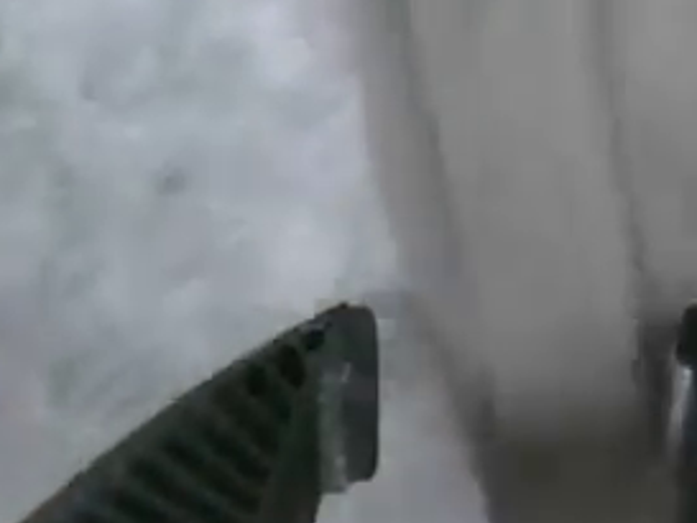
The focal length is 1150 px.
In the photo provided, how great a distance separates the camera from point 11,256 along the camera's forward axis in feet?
0.433

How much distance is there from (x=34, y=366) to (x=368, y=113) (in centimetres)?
5.0

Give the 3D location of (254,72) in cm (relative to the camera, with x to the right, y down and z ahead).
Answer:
(-1.0, -2.0, 11.9)

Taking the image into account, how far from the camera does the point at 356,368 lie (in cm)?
12.7

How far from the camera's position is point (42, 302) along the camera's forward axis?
135mm

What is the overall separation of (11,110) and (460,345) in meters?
0.056

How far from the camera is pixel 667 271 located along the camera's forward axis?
12.8 cm

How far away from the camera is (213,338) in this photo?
13.6 centimetres

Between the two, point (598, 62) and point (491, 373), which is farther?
point (491, 373)

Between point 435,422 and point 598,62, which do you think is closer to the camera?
point 598,62

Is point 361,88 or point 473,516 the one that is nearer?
point 361,88

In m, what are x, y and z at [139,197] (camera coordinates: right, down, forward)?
(-0.023, -0.007, 0.128)

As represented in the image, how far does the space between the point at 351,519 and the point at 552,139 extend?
5.8 cm

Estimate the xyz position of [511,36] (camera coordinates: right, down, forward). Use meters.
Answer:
(0.016, -0.023, 0.114)

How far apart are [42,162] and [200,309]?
0.079 feet

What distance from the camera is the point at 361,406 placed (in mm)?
127

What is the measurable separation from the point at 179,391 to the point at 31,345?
0.017 metres

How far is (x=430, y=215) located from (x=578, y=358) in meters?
0.026

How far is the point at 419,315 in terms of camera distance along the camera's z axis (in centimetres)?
13.3

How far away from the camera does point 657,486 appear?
14.1 centimetres

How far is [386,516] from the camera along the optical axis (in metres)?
0.149
